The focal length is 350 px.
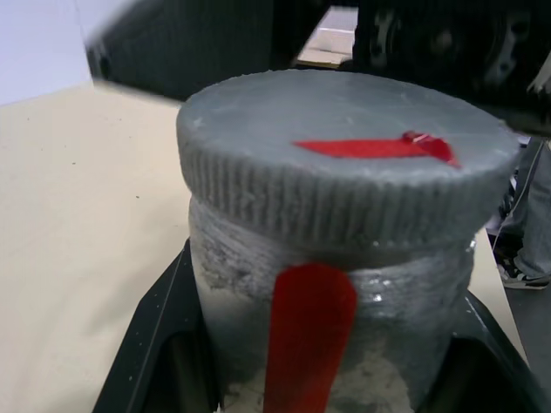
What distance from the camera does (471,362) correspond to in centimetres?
6.0

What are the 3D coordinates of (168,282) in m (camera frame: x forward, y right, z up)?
(0.067, -0.021, -0.015)

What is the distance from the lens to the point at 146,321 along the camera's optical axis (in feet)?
0.198

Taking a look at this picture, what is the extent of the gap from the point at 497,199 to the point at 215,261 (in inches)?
1.86

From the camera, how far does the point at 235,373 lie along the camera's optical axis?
0.200 feet

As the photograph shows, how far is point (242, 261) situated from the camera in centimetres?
5.4

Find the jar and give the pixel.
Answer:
(323, 328)

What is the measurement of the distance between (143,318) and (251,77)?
4.9 centimetres

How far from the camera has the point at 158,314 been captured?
6.1 centimetres

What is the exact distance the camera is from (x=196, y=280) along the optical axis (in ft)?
0.202

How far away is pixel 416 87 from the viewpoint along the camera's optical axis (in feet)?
0.225

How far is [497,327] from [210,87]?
69mm

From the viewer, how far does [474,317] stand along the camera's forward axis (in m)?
0.063

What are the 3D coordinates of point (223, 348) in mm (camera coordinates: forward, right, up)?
(61, -9, -25)
